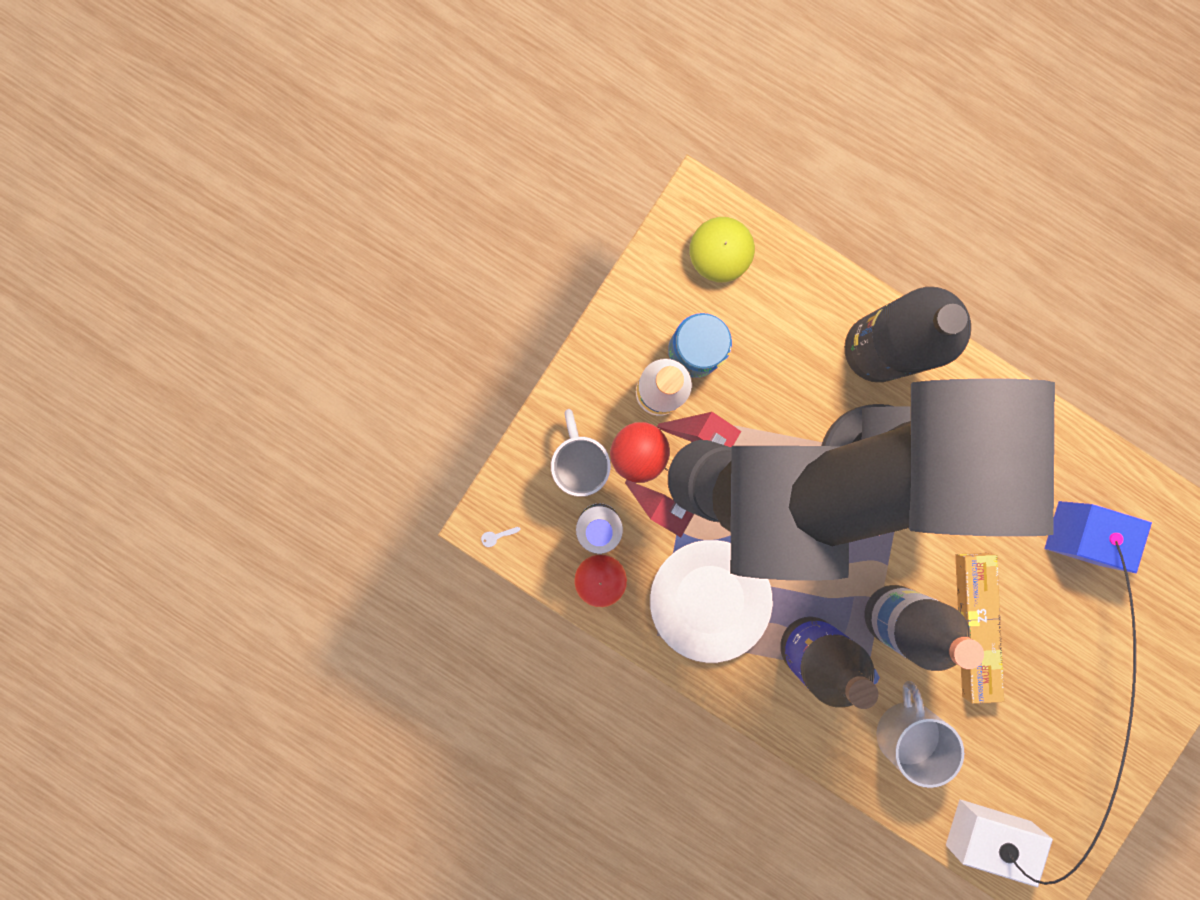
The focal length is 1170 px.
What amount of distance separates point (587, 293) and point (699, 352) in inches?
31.05

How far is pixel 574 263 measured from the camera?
2121 millimetres

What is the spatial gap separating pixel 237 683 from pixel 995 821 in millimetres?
1332

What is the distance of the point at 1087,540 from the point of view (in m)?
1.380

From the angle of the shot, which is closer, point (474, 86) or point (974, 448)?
point (974, 448)

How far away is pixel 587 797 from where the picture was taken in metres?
2.113

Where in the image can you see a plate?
[708,604]

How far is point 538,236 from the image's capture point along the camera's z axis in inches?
83.50

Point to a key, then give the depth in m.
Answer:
(494, 537), 1.482 m

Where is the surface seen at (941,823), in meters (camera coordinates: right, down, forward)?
(0.432, 0.473, 1.482)

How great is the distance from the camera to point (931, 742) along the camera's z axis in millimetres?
1479

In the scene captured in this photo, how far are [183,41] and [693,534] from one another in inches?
54.14

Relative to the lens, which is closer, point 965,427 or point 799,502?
point 965,427

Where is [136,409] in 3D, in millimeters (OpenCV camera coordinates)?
(-839, -73, 2119)

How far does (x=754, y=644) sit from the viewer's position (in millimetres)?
1465

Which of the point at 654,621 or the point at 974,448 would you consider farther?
the point at 654,621

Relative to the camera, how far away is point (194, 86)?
212.3 centimetres

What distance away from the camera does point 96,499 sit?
2.117 metres

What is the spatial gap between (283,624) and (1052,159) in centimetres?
162.7
